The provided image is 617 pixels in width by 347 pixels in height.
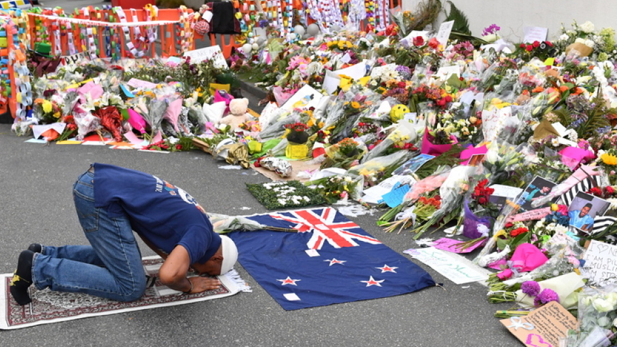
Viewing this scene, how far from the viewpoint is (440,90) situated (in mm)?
7940

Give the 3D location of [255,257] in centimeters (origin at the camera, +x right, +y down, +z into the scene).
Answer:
(-40, 63, 529)

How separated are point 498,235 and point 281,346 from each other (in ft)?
6.88

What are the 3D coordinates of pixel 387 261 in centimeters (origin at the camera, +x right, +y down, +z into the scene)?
(59, 66, 524)

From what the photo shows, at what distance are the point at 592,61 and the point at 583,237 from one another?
4056 mm

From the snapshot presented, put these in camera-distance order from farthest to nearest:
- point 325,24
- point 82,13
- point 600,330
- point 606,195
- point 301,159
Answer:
point 325,24
point 82,13
point 301,159
point 606,195
point 600,330

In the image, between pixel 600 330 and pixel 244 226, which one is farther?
pixel 244 226

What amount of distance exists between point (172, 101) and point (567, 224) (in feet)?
18.7

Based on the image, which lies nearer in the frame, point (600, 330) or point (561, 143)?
point (600, 330)

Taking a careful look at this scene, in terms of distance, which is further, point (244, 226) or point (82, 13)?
point (82, 13)

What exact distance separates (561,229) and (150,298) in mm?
2884

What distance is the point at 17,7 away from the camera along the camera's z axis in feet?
35.0

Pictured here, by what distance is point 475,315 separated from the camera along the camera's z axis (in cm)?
442

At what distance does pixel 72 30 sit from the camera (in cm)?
1096

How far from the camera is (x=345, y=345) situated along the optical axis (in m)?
4.05

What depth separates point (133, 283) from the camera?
438cm

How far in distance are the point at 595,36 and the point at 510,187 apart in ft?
12.4

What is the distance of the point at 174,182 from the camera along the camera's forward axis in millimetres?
7327

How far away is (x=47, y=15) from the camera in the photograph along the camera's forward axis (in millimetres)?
10647

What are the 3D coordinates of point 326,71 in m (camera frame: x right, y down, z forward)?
(0.27, -1.47, 10.15)

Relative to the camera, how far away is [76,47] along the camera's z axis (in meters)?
11.1

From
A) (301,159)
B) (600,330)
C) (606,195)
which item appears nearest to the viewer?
(600,330)

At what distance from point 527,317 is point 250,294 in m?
1.80
